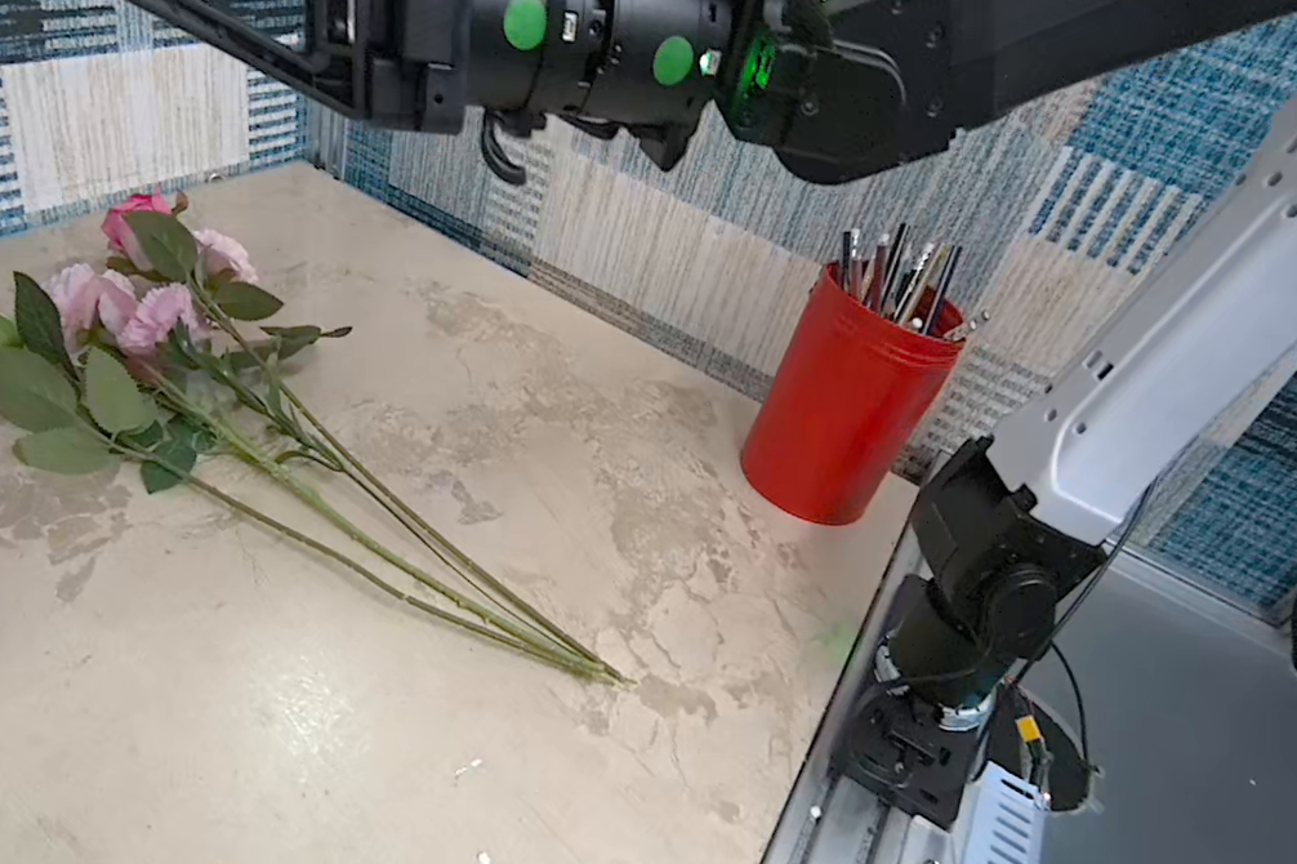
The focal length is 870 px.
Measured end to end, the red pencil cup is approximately 149 millimeters.
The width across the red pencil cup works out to 103 millimeters.
